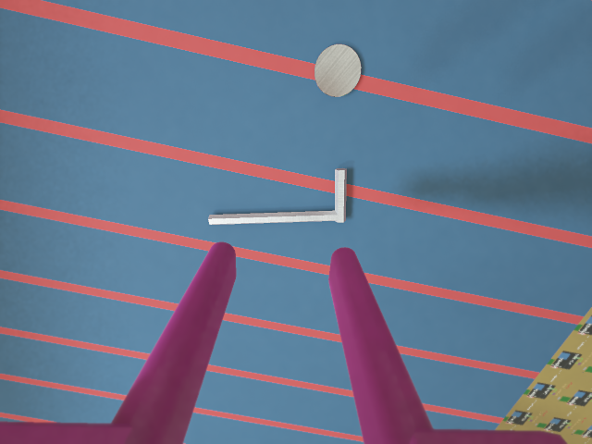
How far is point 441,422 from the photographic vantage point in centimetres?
23.5

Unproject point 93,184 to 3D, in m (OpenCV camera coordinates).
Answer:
(-0.121, -0.022, 0.165)

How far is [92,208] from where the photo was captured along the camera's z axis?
0.560 ft

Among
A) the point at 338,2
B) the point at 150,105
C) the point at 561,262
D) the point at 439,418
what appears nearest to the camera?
the point at 338,2

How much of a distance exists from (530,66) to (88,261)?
0.279 m

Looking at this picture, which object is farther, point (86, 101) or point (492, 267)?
point (492, 267)

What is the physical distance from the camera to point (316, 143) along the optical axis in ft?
0.494

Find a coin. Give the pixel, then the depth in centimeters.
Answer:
(338, 70), 13.5 centimeters

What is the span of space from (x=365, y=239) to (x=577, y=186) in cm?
12.0

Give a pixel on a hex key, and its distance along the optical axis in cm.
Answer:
[294, 215], 16.1 cm

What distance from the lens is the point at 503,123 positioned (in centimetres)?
14.3

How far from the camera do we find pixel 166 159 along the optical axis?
0.157 metres

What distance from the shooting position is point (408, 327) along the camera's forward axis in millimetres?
197

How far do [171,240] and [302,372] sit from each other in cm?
14.4

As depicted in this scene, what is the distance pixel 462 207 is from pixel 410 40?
3.72 inches

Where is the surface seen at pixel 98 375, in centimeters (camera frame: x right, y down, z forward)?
(-16.5, 12.8, 22.9)

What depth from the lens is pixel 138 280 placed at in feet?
0.625

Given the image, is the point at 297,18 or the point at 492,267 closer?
the point at 297,18

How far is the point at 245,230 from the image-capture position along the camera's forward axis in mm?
173
